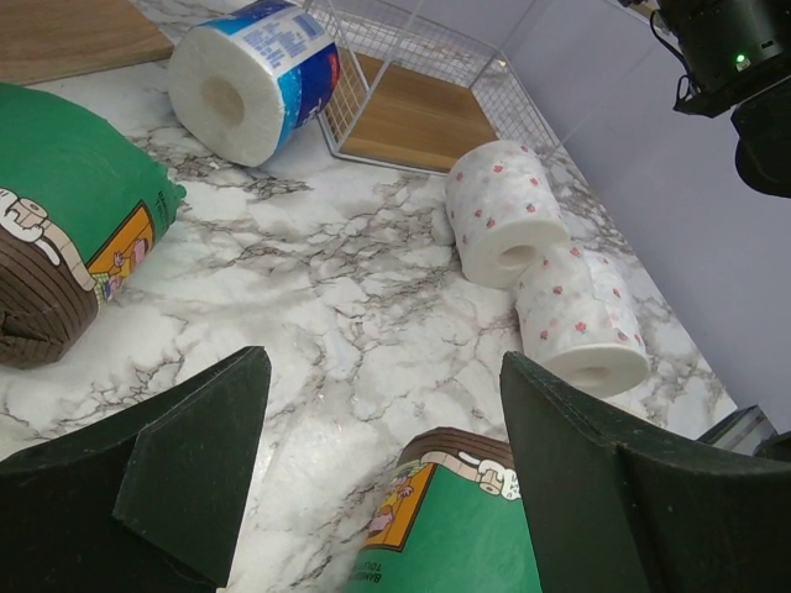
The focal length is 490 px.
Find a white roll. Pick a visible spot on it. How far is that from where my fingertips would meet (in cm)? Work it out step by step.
Where the fingertips would meet: at (378, 363), depth ≈ 14.9 cm
White roll: at (503, 210), depth ≈ 45.9 cm
Ahead = object depth - fingertip depth = 45.9 - 14.9 = 31.0 cm
Right of the fingertips ≈ 10.6 cm
Down from the fingertips ≈ -10.6 cm
Total distance = √(ahead² + right² + down²) = √(31.0² + 10.6² + (-10.6)²) = 34.4 cm
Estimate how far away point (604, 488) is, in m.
0.084
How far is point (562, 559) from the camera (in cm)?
10.0
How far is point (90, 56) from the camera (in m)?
0.397
